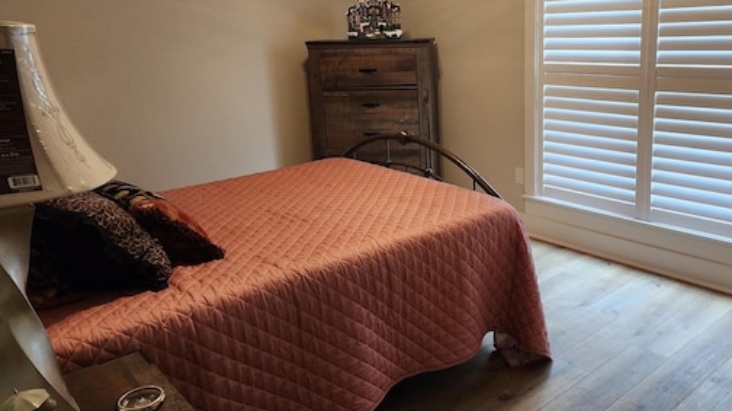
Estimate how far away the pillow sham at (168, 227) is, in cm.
180.0
